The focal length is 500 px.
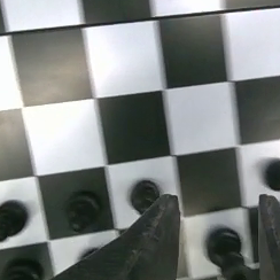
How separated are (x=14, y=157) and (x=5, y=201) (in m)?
0.021

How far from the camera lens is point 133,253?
3.89 inches

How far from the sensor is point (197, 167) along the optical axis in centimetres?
24.0

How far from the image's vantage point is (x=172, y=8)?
22.7 cm

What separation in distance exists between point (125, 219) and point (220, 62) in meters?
0.088

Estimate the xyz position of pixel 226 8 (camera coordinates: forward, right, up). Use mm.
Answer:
(228, 40, 61)

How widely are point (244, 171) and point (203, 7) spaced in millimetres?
81

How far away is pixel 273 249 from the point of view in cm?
9.6

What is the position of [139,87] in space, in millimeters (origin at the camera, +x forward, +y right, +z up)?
(234, 1, 24)

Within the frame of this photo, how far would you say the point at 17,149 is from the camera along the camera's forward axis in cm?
23.8

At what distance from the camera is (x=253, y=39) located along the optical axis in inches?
9.05

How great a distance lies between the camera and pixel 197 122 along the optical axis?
0.236 meters

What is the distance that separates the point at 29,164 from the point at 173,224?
0.409ft

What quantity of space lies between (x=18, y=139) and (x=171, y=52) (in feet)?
0.258

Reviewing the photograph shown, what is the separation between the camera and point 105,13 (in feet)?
0.748

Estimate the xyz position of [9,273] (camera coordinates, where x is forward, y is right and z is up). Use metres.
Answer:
(0.242, -0.057, -0.061)

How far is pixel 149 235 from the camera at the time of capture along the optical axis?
0.109 meters
